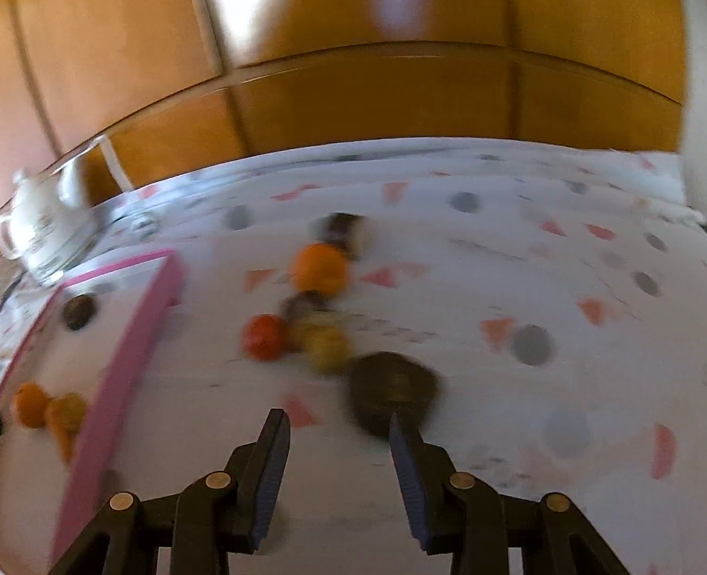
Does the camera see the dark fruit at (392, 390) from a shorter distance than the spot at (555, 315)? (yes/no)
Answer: yes
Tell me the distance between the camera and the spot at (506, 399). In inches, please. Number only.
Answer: 6.4
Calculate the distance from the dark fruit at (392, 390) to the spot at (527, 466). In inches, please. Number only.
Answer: 3.2
